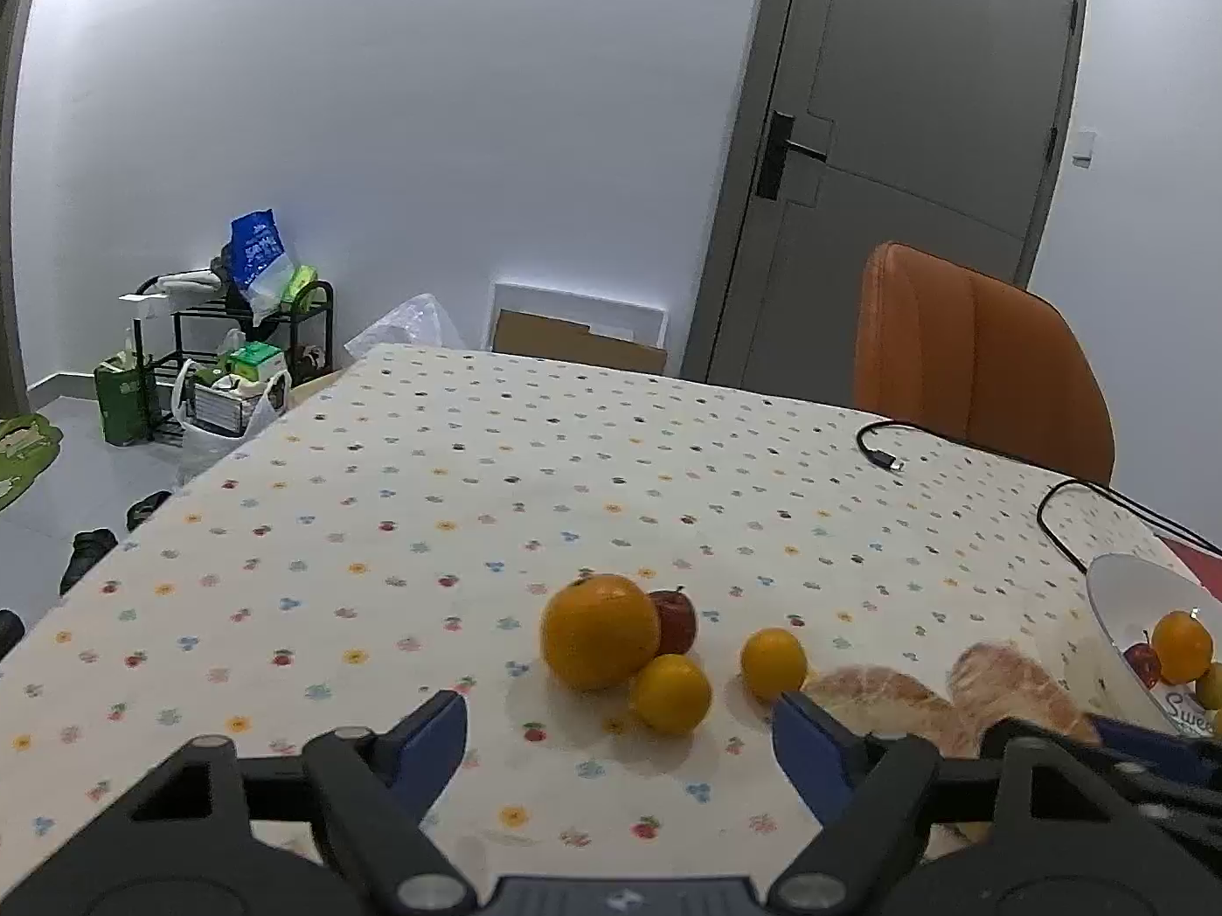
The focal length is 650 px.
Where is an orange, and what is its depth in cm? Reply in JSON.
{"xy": [598, 625], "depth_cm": 19.8}
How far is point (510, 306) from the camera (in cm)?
159.4
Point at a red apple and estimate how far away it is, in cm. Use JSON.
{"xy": [676, 609], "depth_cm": 22.9}
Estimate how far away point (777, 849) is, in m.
0.171
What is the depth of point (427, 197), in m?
1.467
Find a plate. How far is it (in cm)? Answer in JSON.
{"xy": [1128, 589], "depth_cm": 29.2}
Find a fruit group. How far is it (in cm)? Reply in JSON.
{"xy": [773, 656], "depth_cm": 21.8}
